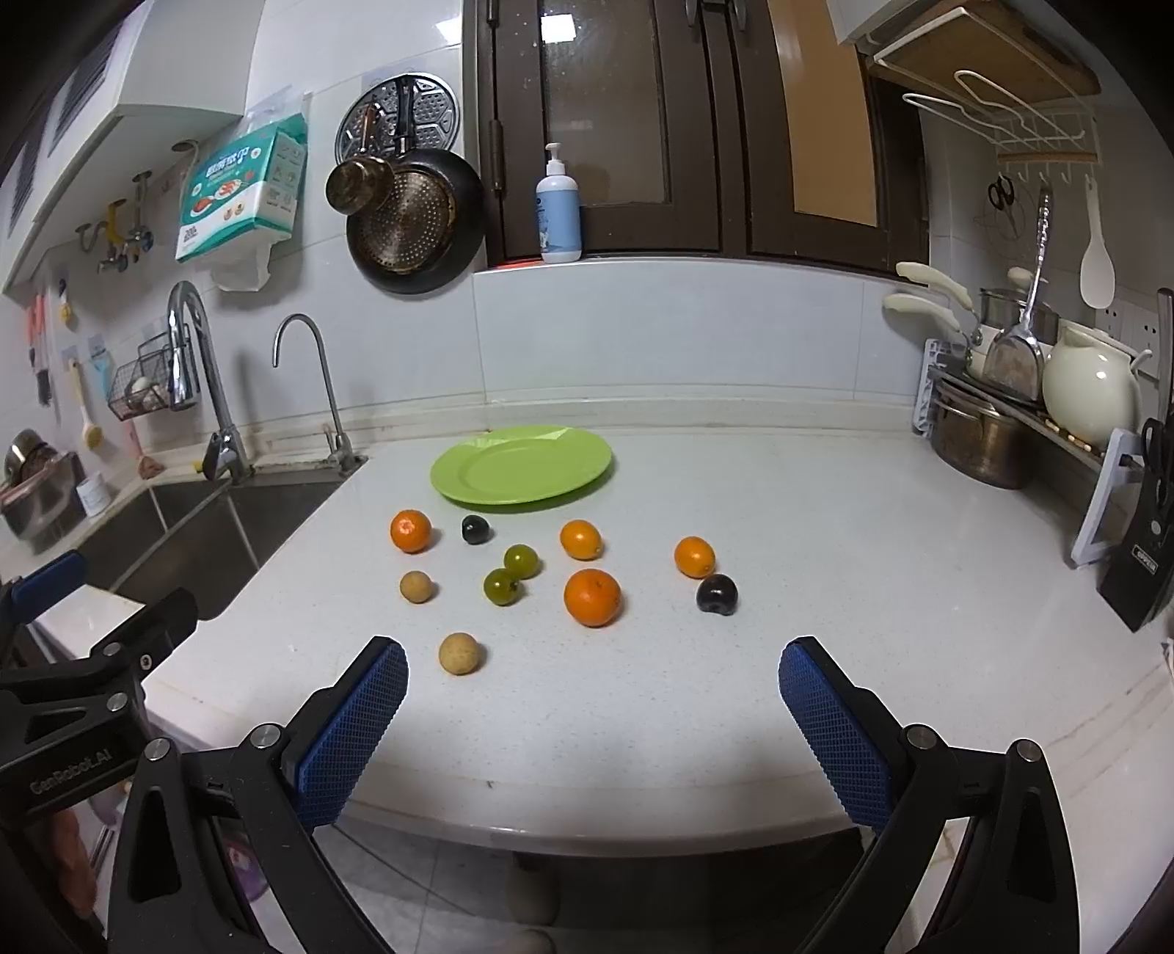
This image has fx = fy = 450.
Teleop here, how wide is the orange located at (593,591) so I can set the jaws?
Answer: 3.9 centimeters
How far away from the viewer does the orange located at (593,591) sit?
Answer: 30.4 centimeters
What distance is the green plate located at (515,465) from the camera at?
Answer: 55.5 centimeters
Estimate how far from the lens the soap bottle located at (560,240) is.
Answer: 55.3 centimeters
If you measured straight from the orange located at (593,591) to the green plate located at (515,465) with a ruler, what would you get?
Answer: 28.9 centimeters
